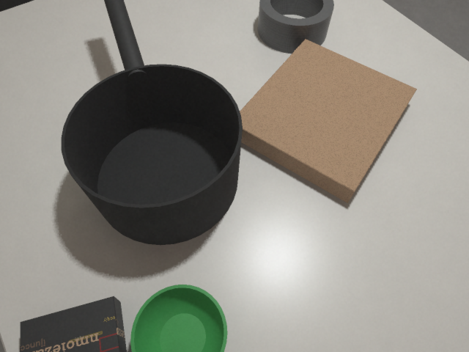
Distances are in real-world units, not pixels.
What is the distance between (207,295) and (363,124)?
26.8 centimetres

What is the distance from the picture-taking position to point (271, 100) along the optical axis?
45.8 cm

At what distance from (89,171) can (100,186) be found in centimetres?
2.6

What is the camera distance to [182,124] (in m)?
0.469

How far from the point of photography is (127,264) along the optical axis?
0.380 metres

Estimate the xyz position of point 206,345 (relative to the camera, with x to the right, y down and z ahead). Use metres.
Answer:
(-0.026, 0.154, 0.337)

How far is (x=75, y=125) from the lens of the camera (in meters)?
0.367

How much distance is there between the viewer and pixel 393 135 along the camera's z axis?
468 millimetres

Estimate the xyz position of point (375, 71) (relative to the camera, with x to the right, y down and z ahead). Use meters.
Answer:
(0.185, -0.137, 0.486)

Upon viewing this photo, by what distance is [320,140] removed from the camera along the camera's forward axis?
428 mm

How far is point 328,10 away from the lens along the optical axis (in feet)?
1.703

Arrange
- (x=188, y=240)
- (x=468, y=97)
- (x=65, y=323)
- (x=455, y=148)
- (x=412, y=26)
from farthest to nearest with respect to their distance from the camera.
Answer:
(x=412, y=26) → (x=468, y=97) → (x=455, y=148) → (x=188, y=240) → (x=65, y=323)

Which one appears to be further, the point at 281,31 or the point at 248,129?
the point at 281,31

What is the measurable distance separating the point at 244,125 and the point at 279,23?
172 mm

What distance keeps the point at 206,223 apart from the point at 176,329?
10.4 centimetres

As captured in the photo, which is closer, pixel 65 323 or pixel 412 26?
pixel 65 323

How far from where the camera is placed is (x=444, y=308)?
36.0 cm
